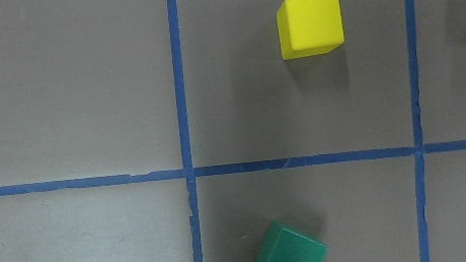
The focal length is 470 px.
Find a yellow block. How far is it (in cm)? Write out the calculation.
Location: (310, 27)
Opposite edges: (278, 30), (341, 19)
Size in the image = sqrt((341 - 278)^2 + (30 - 19)^2) = 64 px
Physical size: about 6.0 cm
Distance = focal length * physical size / size in the image = 470 * 6.0 / 64 = 44.1 cm
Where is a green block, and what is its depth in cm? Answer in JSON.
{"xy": [290, 258], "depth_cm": 45.8}
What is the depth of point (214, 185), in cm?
50.7
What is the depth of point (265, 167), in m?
0.504
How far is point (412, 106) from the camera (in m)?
0.496
